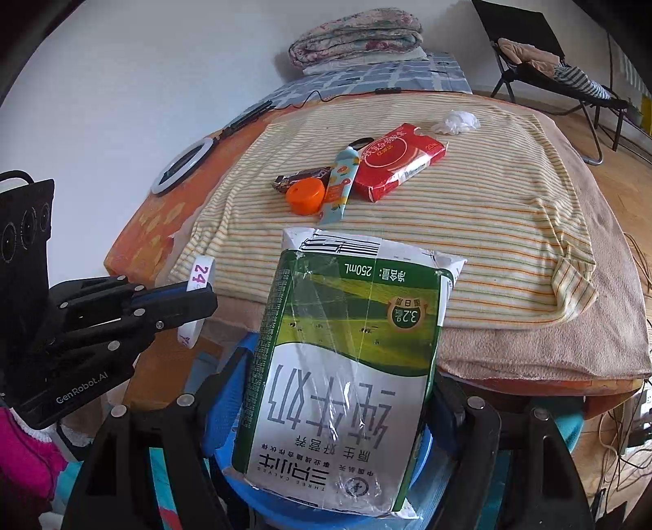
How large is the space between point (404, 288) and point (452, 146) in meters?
0.289

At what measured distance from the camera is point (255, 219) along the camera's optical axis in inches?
11.78

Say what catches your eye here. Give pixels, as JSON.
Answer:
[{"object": "white ring light", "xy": [181, 165]}, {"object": "basket", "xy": [423, 453]}]

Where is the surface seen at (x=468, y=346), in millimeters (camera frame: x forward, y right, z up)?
(158, 102, -46)

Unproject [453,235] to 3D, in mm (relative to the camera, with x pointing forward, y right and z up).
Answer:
(204, 114, 43)

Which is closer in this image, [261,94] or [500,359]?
[500,359]

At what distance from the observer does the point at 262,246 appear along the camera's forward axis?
0.275 metres

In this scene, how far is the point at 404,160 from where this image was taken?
250 mm

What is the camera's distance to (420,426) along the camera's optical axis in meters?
0.075

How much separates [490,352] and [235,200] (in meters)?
0.363

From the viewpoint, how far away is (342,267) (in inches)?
4.10

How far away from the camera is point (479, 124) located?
271mm

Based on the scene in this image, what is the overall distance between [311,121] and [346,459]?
514 mm

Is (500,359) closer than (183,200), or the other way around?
(500,359)

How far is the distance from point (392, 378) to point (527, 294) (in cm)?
16.2

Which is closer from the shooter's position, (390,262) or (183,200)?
(390,262)

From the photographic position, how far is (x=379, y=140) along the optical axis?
0.934 ft

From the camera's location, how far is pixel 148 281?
0.354m
